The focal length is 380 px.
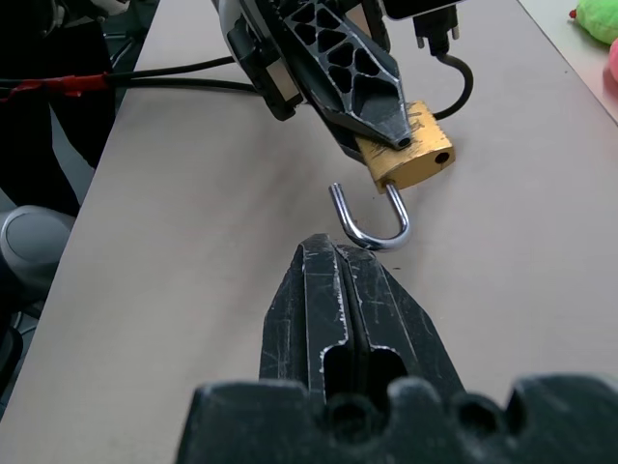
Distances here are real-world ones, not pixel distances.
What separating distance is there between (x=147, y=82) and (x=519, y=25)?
1.171 ft

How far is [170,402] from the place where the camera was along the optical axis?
0.171 m

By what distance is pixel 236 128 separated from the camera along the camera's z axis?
0.278 meters

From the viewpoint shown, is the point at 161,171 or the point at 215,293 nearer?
the point at 215,293

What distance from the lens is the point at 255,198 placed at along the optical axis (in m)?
0.243

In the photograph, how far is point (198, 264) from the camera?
8.41 inches

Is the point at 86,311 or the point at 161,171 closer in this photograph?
the point at 86,311

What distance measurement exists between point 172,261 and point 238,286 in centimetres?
4.1

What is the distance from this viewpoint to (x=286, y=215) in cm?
23.6

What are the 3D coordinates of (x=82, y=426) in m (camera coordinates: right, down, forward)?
(-0.096, 0.085, 0.163)

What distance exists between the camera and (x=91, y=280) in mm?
203

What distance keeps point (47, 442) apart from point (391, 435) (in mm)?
175

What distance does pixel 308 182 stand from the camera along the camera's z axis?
25.1 cm

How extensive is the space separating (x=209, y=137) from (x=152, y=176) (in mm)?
50

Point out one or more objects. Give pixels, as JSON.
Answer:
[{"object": "shackle", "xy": [371, 217]}]

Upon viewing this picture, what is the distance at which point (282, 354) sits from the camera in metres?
0.062

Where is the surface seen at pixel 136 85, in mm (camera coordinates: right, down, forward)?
(-132, -114, 297)

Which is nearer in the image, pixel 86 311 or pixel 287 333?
pixel 287 333
